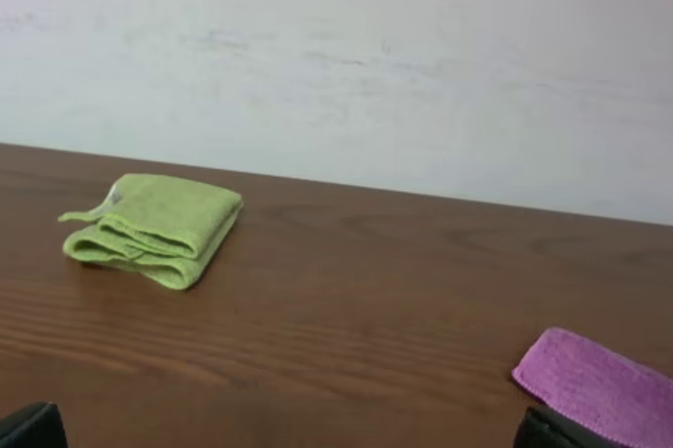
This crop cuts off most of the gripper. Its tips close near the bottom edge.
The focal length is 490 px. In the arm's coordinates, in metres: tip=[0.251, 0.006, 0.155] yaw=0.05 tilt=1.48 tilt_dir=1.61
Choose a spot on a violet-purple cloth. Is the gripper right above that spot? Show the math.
Violet-purple cloth: pixel (642, 411)
Where the gripper would land: below the image
Gap right in the image ≈ 0.268 m
Gap up in the image ≈ 0.169 m
Image right, in the arm's axes = (cos(yaw), sin(yaw)) = (cos(0.05), sin(0.05)) = (0.999, 0.050)
Image up, in the arm's axes = (-sin(yaw), cos(yaw)) = (-0.050, 0.999)
Move = gap right × image right + gap up × image up = 0.268 × (0.999, 0.050) + 0.169 × (-0.050, 0.999) = (0.259, 0.182) m
Goal = tip + move = (0.251, 0.006) + (0.259, 0.182) = (0.510, 0.188) m
Distance to move = √(0.259² + 0.182²) = 0.317 m
Lined up (within 0.02 m)? 0.317 ≥ 0.02, so no
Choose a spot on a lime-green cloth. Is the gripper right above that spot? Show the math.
Lime-green cloth: pixel (163, 219)
Where the gripper would land: below the image
Gap right in the image ≈ -0.092 m
Gap up in the image ≈ 0.314 m
Image right, in the arm's axes = (cos(yaw), sin(yaw)) = (cos(0.05), sin(0.05)) = (0.999, 0.050)
Image up, in the arm's axes = (-sin(yaw), cos(yaw)) = (-0.050, 0.999)
Move = gap right × image right + gap up × image up = -0.092 × (0.999, 0.050) + 0.314 × (-0.050, 0.999) = (-0.108, 0.309) m
Goal = tip + move = (0.251, 0.006) + (-0.108, 0.309) = (0.143, 0.315) m
Distance to move = √((-0.108)² + 0.309²) = 0.327 m
Lined up (within 0.02 m)? 0.327 ≥ 0.02, so no
